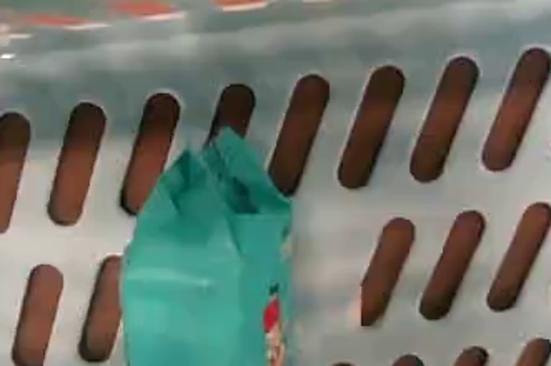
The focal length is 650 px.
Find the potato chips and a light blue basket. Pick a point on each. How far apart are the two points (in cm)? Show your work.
Potato chips: pixel (210, 341), depth ~ 15.6 cm
Light blue basket: pixel (526, 173), depth ~ 19.3 cm
Gap in the image plane ~ 10.0 cm
Depth gap = 19.3 - 15.6 = 3.7 cm
Straight-line distance = sqrt(gap in the image plane**2 + depth gap**2) = sqrt(10.0**2 + 3.7**2) = 10.7 cm
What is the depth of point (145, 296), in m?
0.157
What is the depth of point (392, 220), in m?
0.196
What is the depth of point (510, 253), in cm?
20.1
